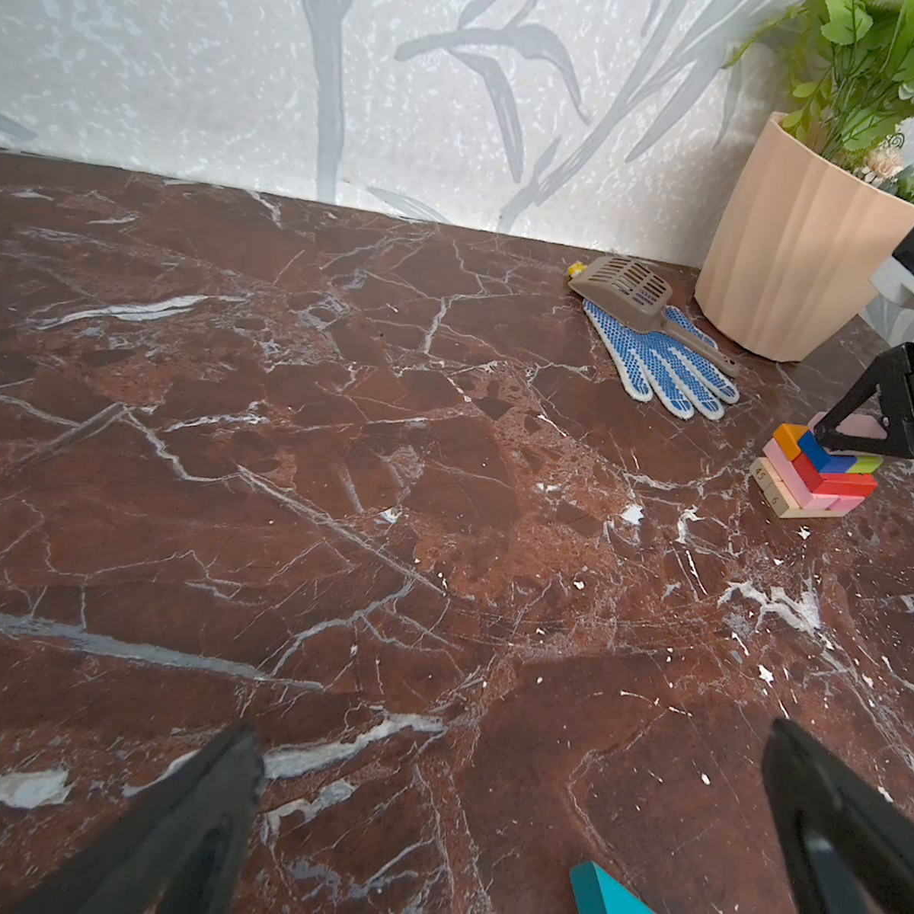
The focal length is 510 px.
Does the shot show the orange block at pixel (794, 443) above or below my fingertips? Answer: above
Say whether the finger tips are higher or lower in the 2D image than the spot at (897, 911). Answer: higher
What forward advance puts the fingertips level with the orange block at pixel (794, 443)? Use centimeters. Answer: 31.5 centimeters
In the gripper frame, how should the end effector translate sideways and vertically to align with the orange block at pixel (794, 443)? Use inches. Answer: right 9.3 inches and down 3.7 inches
